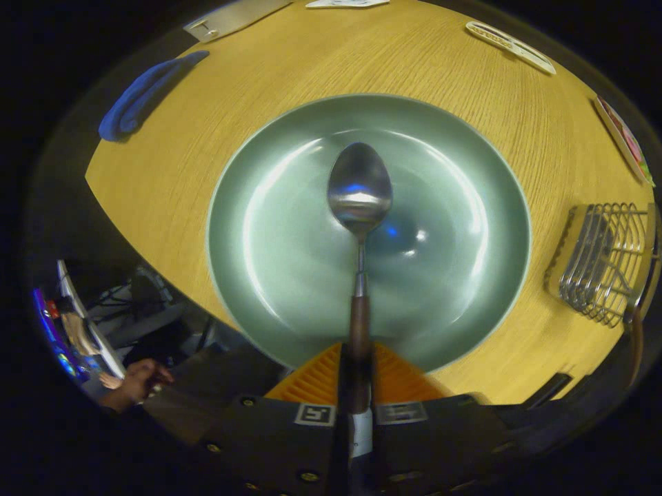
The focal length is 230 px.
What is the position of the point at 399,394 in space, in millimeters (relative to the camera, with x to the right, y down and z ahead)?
(28, 73, 75)

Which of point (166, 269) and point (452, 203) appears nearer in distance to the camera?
point (452, 203)

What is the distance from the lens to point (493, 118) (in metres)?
0.123

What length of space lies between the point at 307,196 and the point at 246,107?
0.130 meters

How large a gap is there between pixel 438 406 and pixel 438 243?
0.366 feet

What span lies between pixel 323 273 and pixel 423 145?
12.0 cm

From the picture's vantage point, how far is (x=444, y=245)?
135 millimetres

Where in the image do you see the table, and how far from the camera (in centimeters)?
(187,151), 17.6 centimeters

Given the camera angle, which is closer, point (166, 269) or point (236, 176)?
point (236, 176)

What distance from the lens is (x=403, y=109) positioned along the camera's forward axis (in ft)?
0.363

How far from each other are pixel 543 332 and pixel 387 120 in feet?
0.819

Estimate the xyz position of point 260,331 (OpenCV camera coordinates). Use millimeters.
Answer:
(-50, 65, 141)

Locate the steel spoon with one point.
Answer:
(359, 189)

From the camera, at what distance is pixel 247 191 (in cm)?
14.4

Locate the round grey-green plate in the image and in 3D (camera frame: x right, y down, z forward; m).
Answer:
(270, 275), at (-0.043, 0.022, 0.155)

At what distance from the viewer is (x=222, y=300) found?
0.444 feet

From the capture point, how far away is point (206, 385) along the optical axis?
0.289 meters

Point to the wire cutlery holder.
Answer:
(622, 303)

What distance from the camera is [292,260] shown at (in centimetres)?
15.2

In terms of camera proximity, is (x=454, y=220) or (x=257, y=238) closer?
(x=454, y=220)

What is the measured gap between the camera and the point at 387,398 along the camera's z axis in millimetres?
73
